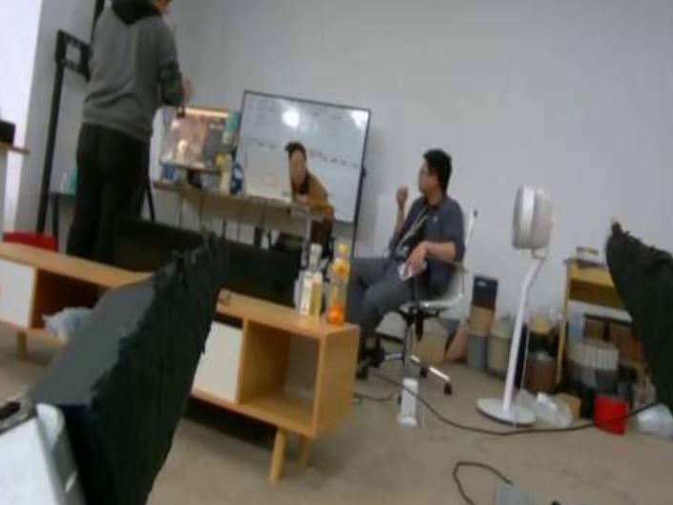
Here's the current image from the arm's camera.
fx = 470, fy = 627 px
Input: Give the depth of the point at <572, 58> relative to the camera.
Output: It's 13 feet away.
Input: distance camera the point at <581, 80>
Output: The depth is 13 feet.
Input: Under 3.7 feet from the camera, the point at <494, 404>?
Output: no
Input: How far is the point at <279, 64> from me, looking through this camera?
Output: That's 17 feet.
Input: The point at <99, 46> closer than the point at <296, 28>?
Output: yes
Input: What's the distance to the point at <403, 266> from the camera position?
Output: Depth: 9 feet.
